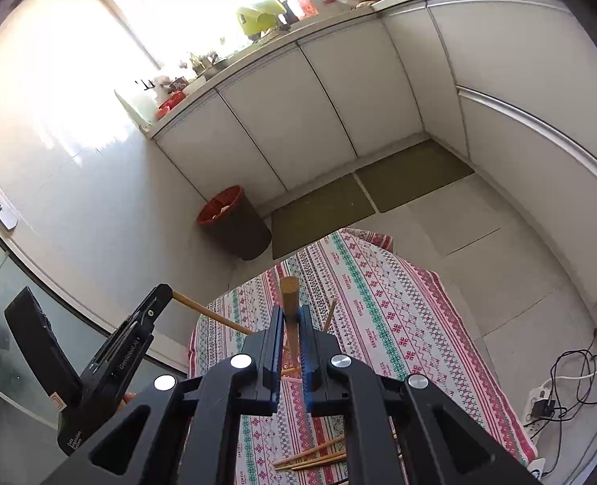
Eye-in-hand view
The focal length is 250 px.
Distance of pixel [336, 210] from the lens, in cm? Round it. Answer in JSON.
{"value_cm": 110}
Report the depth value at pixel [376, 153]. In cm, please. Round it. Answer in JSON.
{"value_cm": 115}
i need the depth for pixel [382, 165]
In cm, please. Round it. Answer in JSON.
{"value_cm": 115}
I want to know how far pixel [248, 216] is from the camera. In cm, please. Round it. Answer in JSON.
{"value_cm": 107}
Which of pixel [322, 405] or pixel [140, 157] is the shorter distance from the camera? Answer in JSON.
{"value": "pixel [322, 405]"}
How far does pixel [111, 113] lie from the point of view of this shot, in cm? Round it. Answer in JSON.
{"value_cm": 73}
